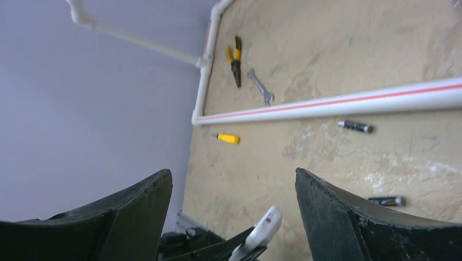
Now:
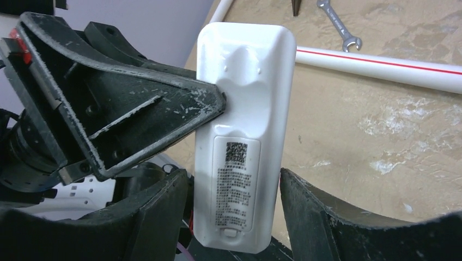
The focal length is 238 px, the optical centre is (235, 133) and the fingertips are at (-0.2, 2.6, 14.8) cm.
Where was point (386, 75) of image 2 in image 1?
[288, 116]
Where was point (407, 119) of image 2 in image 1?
[305, 142]
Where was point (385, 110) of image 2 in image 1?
[294, 139]
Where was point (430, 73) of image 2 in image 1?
[306, 109]
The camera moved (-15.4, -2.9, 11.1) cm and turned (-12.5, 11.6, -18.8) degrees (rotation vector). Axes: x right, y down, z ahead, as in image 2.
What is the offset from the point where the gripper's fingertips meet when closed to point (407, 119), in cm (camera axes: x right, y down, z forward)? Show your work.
Same point in image 1: (305, 142)
Lens distortion: small
Without the rotation = (305, 142) rotated by (12.5, -11.6, 18.8) degrees = (258, 105)
Parallax in x = 258 - 407 = -149 px
Pixels from centre = 258 - 235 = 23 px
Depth = (focal length * move right - pixels from centre * move ahead) / parallax = (238 * (-15.4) - 23 * 11.1) / (-149) = (-3665.2 - 255.3) / (-149) = -3920.5 / (-149) = 26.3 cm
Right of the camera: about 19.4 cm
Down from the camera: about -1.6 cm
Offset = (right, down, depth) - fingertips = (19.4, -1.6, 26.3) - (-0.2, 2.6, 14.8) = (19.6, -4.2, 11.5) cm
Would closing now pinch that exact spot? no
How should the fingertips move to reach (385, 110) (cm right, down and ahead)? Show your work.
Same point in image 1: (294, 139)
Lens distortion: small
Without the rotation = (294, 139) rotated by (12.5, -11.6, 18.8) degrees = (249, 99)
Parallax in x = 249 - 385 = -136 px
Pixels from centre = 249 - 235 = 14 px
Depth = (focal length * move right - pixels from centre * move ahead) / parallax = (238 * (-15.4) - 14 * 11.1) / (-136) = (-3665.2 - 155.4) / (-136) = -3820.6 / (-136) = 28.1 cm
Right of the camera: about 18.0 cm
Down from the camera: about -2.8 cm
Offset = (right, down, depth) - fingertips = (18.0, -2.8, 28.1) - (-0.2, 2.6, 14.8) = (18.2, -5.4, 13.3) cm
Would closing now pinch that exact spot? no
